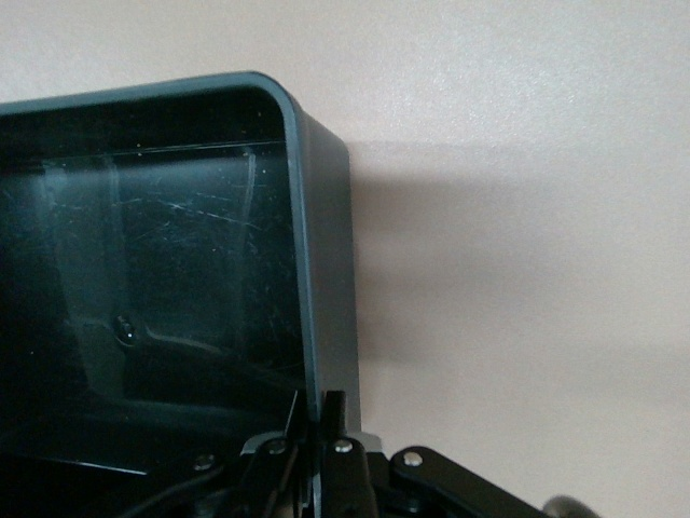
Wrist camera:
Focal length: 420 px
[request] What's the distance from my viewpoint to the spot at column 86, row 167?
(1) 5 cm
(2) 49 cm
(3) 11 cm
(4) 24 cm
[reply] (4) 24 cm
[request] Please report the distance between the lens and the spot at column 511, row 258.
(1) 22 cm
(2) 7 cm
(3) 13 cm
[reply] (1) 22 cm
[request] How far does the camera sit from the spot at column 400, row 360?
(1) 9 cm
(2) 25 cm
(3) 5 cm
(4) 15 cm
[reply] (2) 25 cm
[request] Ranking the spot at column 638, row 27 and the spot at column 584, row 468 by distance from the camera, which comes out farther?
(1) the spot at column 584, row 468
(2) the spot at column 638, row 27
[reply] (1) the spot at column 584, row 468
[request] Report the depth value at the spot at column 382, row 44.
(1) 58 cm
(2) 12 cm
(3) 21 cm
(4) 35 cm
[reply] (3) 21 cm
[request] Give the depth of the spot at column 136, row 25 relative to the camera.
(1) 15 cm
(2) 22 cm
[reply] (2) 22 cm
